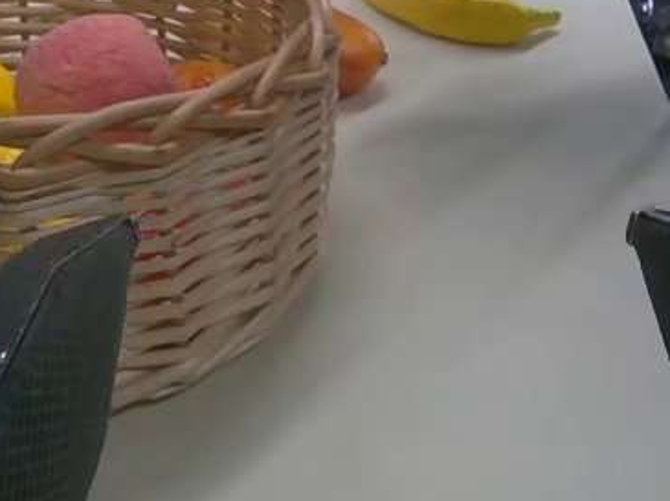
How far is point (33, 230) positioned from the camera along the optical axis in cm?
16.7

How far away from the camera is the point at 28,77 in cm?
25.2

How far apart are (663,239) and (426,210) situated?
0.765 feet

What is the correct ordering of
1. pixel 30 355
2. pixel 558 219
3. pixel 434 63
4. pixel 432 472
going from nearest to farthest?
pixel 30 355, pixel 432 472, pixel 558 219, pixel 434 63

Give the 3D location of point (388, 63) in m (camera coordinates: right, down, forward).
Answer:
(0.034, -0.119, 0.453)

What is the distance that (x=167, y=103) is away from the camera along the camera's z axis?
16.5 cm

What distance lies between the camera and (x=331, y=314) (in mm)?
268

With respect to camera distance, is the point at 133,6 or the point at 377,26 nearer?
the point at 133,6

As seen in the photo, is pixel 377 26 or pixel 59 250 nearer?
pixel 59 250

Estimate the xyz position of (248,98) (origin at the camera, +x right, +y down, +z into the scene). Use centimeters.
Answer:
(-2.2, -4.0, 18.6)

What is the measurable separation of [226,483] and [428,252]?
133mm

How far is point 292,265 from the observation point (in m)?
0.249

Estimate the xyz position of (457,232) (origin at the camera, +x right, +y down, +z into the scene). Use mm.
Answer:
(53, -8, 316)

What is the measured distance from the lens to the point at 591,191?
1.146ft

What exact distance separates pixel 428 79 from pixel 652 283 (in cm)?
35.5

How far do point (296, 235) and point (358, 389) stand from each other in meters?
0.054

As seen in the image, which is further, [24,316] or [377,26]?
[377,26]

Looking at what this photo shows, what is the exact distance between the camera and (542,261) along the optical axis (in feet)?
1.000

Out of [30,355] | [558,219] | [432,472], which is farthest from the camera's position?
[558,219]

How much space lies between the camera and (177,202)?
18.4cm

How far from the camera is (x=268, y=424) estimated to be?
0.229 metres

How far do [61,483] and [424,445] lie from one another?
17.0 centimetres

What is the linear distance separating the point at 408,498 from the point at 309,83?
4.78 inches
